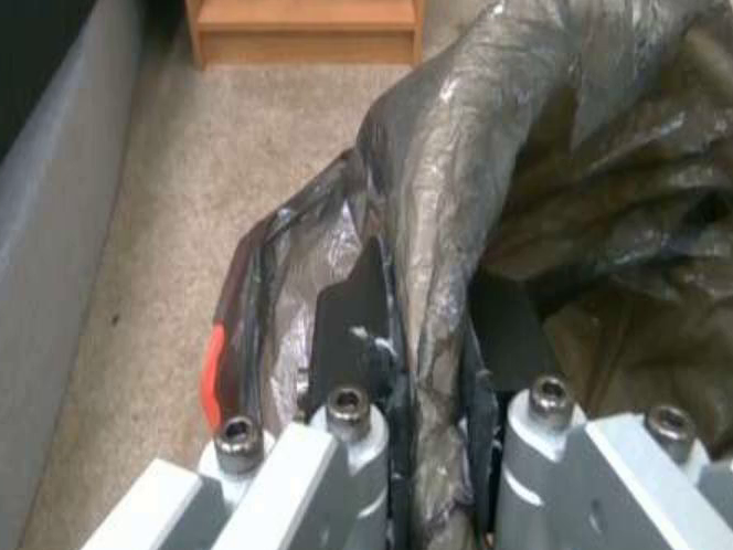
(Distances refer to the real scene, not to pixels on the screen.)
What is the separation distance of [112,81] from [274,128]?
243mm

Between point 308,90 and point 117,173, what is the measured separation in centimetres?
32.9

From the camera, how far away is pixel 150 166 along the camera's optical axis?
80.1 centimetres

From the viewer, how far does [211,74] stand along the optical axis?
3.060 ft

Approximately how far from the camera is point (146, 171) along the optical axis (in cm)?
79.4

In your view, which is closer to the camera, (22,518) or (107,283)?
(22,518)

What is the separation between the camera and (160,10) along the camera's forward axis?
3.391 feet

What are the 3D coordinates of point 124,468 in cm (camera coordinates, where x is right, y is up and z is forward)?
(-25.3, -15.1, 54.9)

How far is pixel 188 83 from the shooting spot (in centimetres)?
91.9

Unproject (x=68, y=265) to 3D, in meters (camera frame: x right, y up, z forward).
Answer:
(-0.337, 0.008, 0.593)

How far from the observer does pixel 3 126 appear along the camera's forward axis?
48.6 cm

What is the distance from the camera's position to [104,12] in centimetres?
71.9

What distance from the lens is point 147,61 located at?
3.101 ft

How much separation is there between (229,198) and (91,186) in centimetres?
18.5

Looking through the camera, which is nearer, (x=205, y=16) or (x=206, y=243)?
(x=206, y=243)

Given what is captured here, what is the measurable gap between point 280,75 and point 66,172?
1.410 ft

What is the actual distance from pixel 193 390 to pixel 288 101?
0.440 m

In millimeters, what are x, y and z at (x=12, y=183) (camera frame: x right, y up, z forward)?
(-339, 66, 499)

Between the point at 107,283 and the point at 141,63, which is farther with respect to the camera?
the point at 141,63

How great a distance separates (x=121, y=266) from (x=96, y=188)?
82mm

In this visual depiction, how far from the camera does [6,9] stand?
1.559ft

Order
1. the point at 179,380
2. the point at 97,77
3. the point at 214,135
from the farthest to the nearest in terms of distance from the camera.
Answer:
the point at 214,135 > the point at 97,77 > the point at 179,380

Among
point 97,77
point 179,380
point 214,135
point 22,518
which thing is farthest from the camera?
point 214,135
